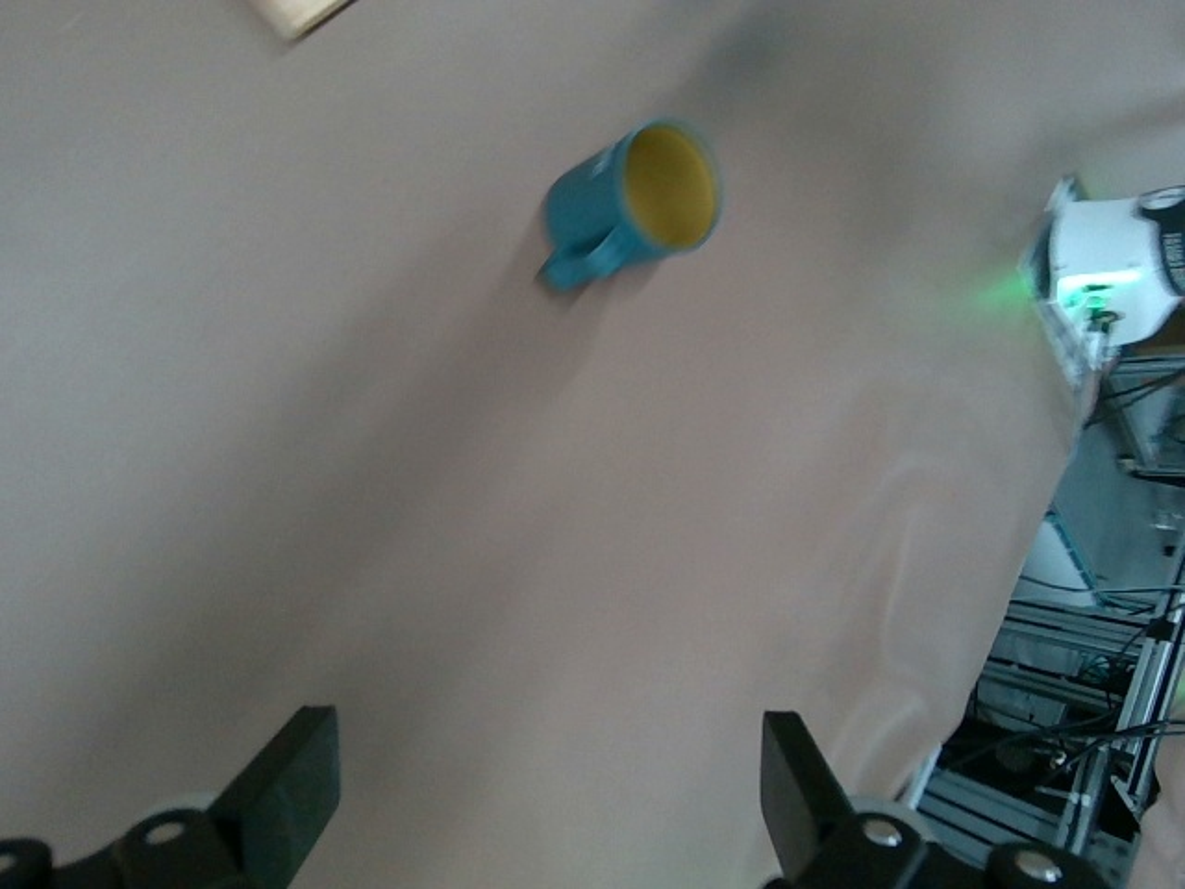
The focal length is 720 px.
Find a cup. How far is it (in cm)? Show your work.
Position in the image: (660, 217)
Edges: (547, 225), (717, 171)
Size in the image = sqrt((717 - 547)**2 + (225 - 171)**2) = 178 px
Actual size ~ 11.7 cm
Distance from the camera = focal length * actual size / size in the image = 720 * 11.7 / 178 = 47.3 cm
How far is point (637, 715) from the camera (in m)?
0.56
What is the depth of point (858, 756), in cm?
71.1
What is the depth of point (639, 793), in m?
0.56
